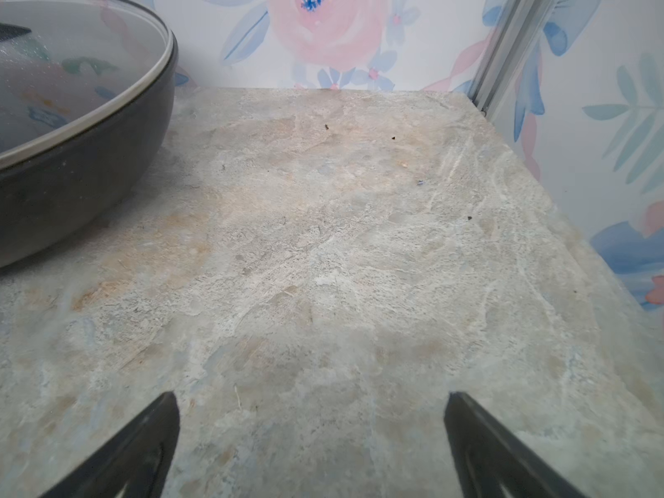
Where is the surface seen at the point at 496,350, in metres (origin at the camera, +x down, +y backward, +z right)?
(0.061, -0.186, 0.106)

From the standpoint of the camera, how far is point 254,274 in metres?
0.20

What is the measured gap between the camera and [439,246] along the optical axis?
0.774ft

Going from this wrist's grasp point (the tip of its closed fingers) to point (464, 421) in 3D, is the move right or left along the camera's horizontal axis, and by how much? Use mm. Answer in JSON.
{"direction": "right", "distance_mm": 44}

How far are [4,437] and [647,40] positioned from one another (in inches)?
20.50

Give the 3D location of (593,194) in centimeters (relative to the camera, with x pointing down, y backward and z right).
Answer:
(-5.2, -30.2, 26.9)

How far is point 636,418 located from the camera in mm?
171

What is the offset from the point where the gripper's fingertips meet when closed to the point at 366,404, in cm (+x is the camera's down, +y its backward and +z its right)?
(3.1, -6.3, 2.3)

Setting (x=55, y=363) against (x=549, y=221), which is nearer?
(x=55, y=363)

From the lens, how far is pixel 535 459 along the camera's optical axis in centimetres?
6.4

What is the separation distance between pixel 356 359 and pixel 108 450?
5.06 inches

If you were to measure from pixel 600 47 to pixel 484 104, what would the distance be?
143 mm

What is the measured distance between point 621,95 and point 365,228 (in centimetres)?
27.3

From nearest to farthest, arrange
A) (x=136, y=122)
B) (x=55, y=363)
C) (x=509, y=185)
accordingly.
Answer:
(x=55, y=363), (x=136, y=122), (x=509, y=185)

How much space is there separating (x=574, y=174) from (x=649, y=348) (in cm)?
19.1

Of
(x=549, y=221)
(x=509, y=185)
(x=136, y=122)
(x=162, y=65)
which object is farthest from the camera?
(x=509, y=185)

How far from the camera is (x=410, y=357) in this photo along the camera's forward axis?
0.18 meters

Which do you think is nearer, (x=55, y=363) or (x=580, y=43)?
(x=55, y=363)

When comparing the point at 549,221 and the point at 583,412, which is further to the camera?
the point at 549,221

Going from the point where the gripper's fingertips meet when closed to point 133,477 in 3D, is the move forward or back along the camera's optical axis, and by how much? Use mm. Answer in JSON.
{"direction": "back", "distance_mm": 24}

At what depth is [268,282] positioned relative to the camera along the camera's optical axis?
198mm

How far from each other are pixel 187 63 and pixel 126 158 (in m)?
0.25

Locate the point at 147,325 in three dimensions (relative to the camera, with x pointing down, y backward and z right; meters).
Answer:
(0.045, -0.170, -0.117)

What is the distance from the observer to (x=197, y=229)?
0.22 m

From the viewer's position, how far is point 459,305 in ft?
0.67

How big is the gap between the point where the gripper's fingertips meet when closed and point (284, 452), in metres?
0.07

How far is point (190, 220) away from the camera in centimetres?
22.3
